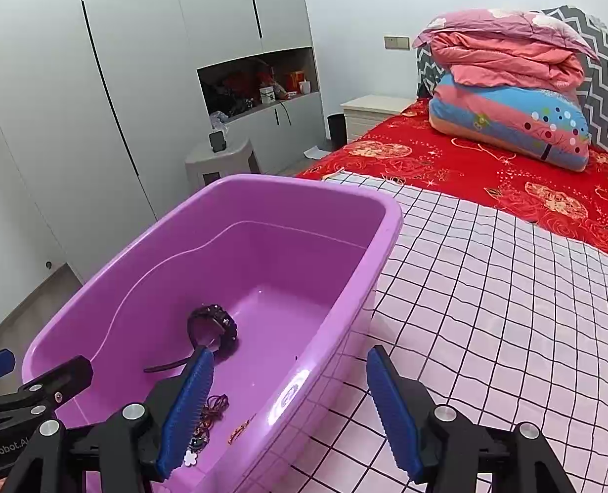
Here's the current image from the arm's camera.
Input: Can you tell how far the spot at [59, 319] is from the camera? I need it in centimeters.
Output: Maybe 22.4 cm.
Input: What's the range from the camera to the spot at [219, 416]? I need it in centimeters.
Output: It's roughly 31.5 cm from the lens.
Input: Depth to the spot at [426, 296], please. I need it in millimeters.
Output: The camera is 423 mm from the spot at [426, 296].
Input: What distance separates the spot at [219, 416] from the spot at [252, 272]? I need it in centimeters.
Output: About 22.0 cm.
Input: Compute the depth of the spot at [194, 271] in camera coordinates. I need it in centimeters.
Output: 37.7 cm from the camera.
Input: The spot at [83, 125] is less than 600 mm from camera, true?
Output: No
